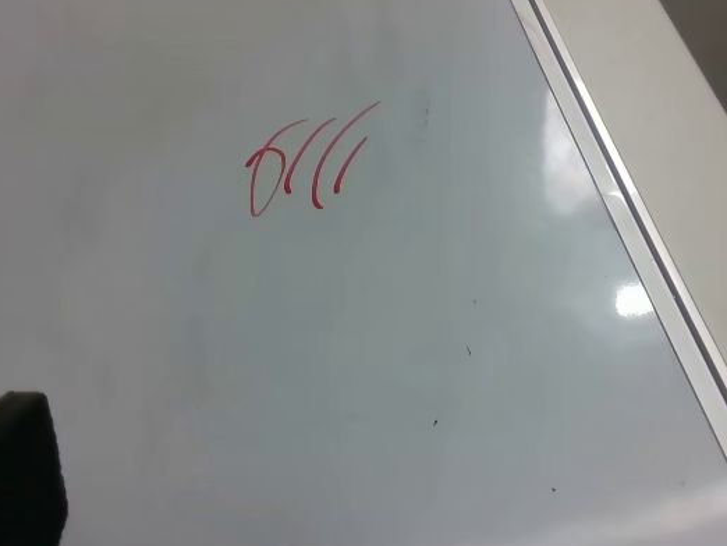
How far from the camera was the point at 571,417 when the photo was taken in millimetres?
364

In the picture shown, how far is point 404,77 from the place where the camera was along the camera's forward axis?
0.51 metres

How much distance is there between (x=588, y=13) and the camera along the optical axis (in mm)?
520

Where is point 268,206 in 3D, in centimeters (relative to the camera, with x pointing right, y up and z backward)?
(-5.3, 3.7, -46.5)

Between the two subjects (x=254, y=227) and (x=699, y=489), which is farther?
(x=254, y=227)

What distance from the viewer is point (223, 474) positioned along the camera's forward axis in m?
0.38

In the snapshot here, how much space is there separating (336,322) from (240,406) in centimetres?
6.1

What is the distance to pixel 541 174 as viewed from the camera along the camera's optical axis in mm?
449

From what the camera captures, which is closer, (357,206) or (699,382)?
(699,382)

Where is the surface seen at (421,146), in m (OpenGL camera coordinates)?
(0.033, 0.072, -0.474)

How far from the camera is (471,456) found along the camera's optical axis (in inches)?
14.19

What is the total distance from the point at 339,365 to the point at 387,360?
0.076 ft

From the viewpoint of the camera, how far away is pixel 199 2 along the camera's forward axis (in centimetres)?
59.0

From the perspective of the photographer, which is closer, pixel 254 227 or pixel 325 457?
pixel 325 457

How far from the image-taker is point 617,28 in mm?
507

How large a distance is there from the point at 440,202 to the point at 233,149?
5.22 inches

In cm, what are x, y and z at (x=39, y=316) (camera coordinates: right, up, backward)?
(-16.8, -2.3, -44.5)

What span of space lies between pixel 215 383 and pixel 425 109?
0.668 ft

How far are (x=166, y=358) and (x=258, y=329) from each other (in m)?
0.05

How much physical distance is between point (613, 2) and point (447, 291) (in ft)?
0.78

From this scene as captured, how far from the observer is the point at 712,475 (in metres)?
0.34
